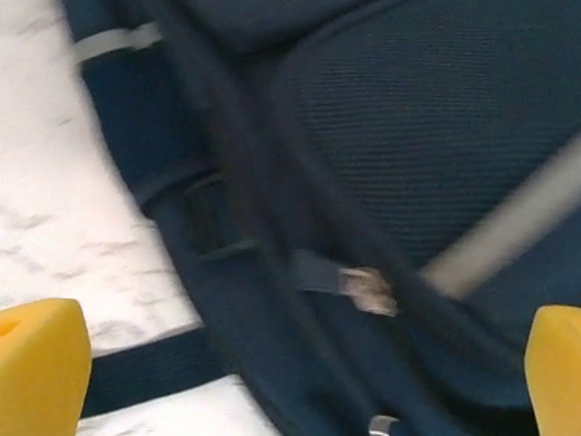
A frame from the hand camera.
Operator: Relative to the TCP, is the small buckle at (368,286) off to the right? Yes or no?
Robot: Yes
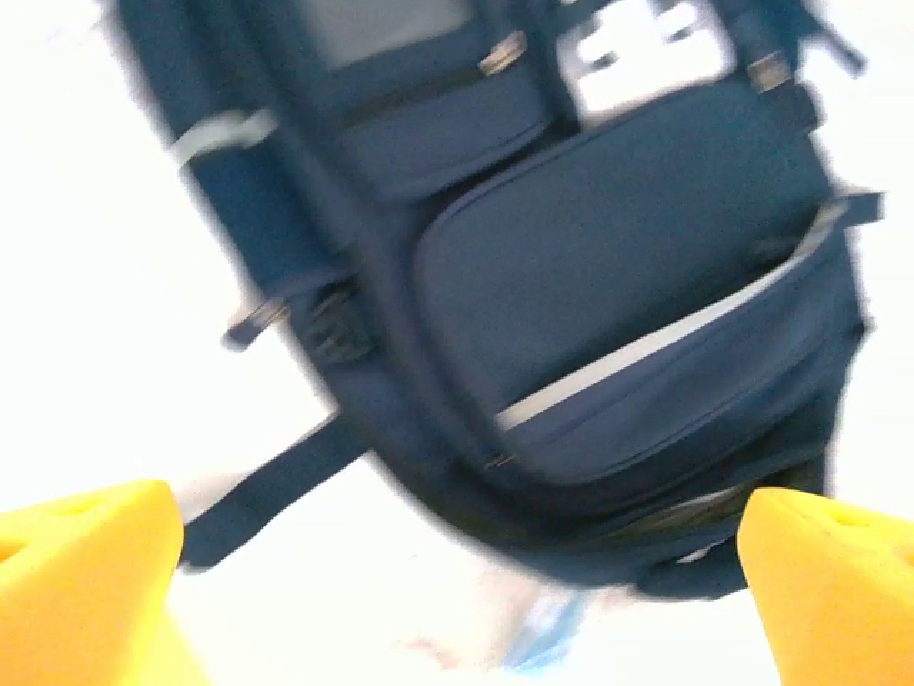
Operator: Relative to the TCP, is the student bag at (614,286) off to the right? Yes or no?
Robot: Yes
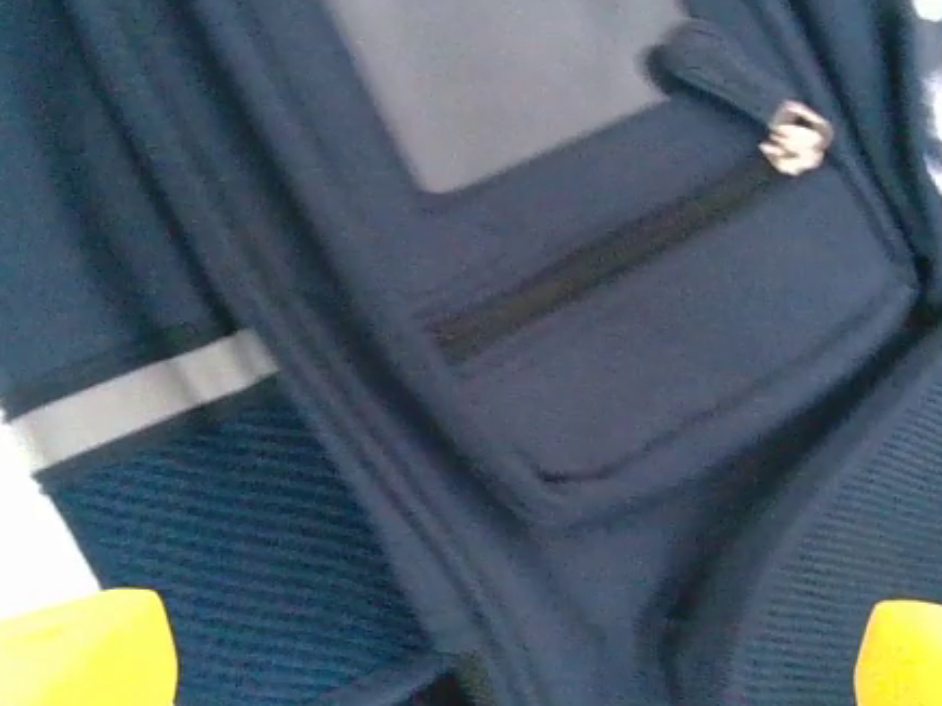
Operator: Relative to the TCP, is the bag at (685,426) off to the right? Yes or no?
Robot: Yes
